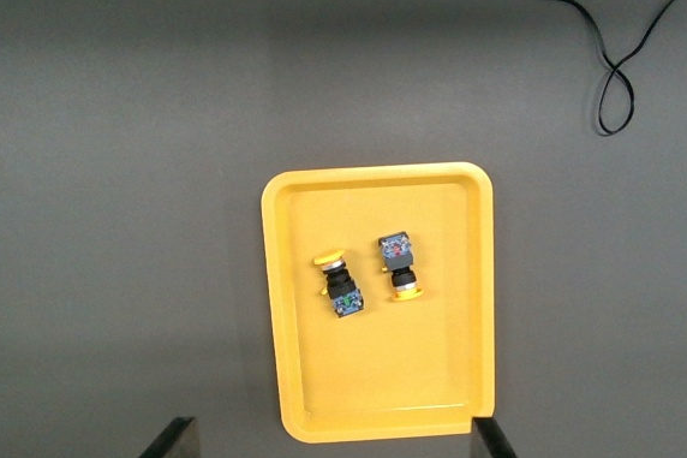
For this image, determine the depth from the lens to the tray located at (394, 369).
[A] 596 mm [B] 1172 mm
A
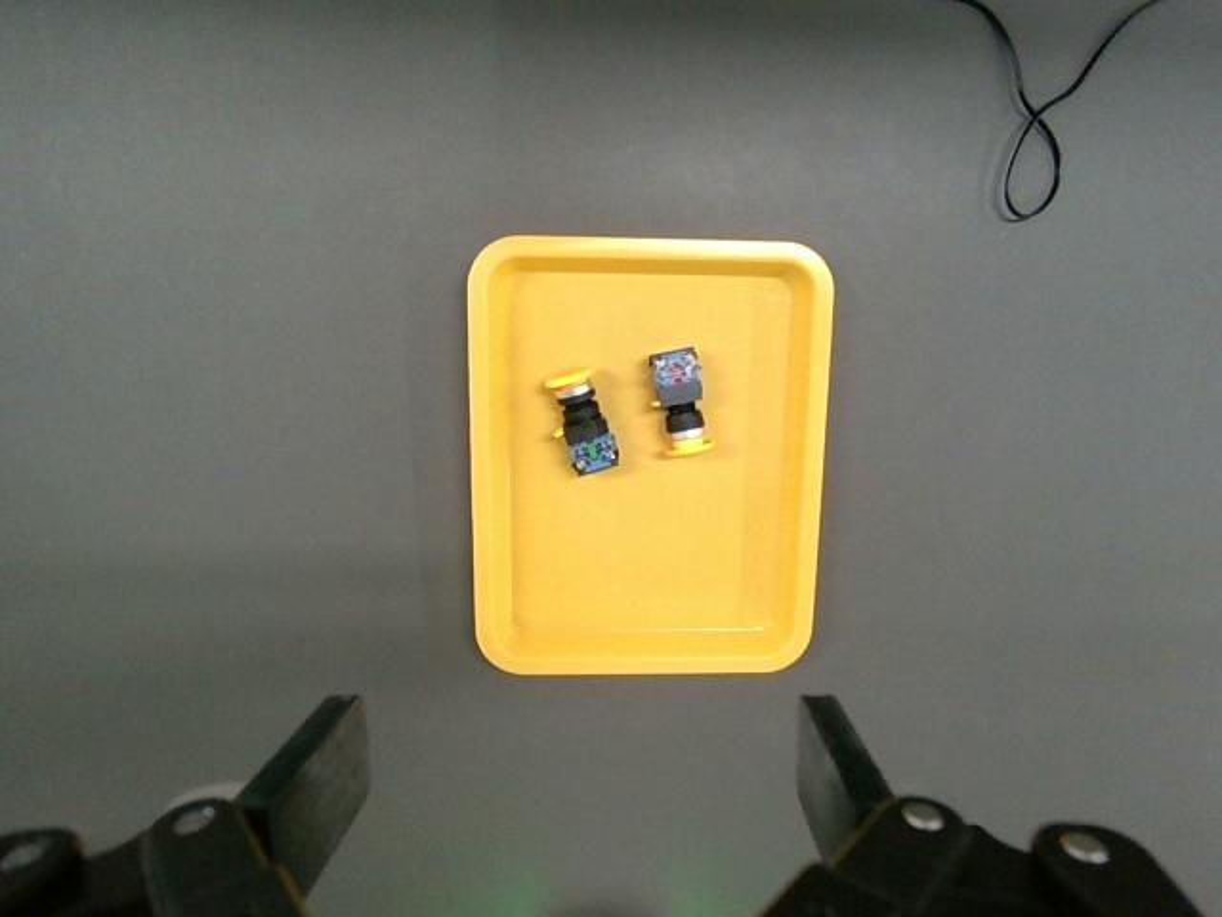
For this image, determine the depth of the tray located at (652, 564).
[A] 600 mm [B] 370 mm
A
